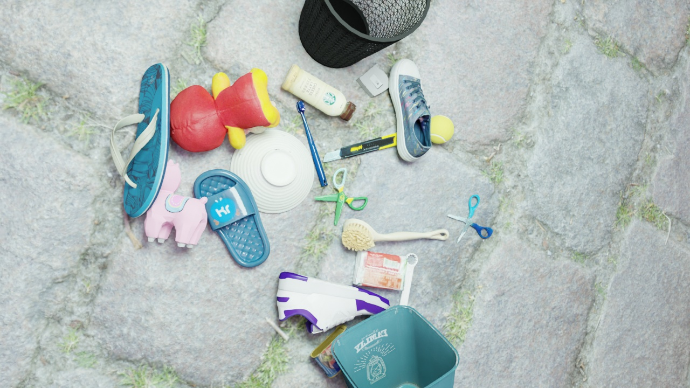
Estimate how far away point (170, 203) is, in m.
0.90
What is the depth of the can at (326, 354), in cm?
103.0
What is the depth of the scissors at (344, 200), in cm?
106.9
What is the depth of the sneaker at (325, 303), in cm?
101.5
